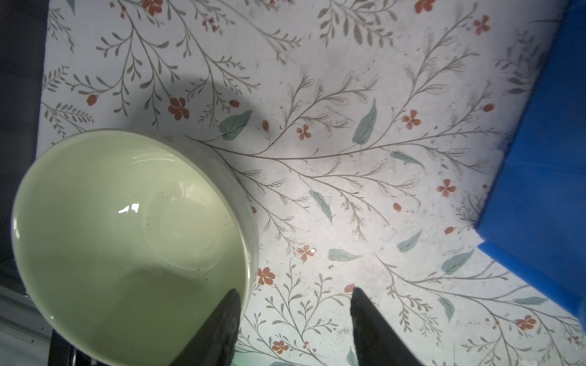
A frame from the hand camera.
Operator: Question for the scene: gripper goes 4 cm ahead in its facing direction — is the pale-green bowl at (133, 234) still beyond it? (Y/N)
Robot: Y
Operator: I need to line up with the pale-green bowl at (133, 234). How far sideways?
Robot: 14.3 cm to the left
